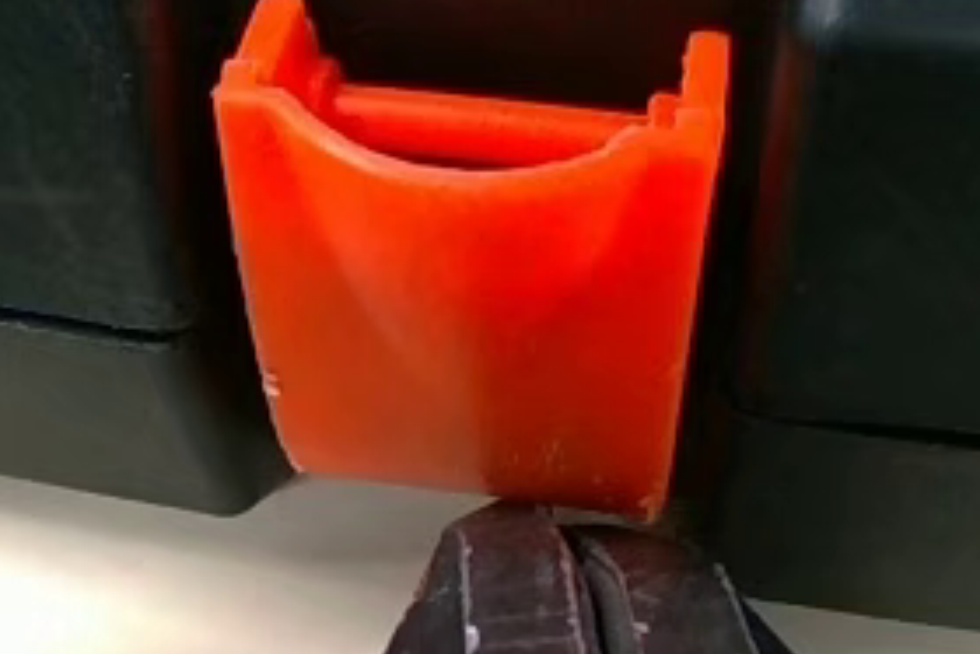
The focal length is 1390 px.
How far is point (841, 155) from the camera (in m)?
0.064
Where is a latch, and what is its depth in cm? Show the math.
Pixel: (470, 264)
Edges: (234, 236), (701, 278)
Size in pixels = √((701 − 234)² + (278 − 236)²) = 469 px
True size ≈ 2.4 cm
Depth = focal length × true size / size in pixels = 1390 × 2.4 / 469 = 7.1 cm
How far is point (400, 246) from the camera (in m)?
0.067
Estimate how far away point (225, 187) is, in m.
0.077
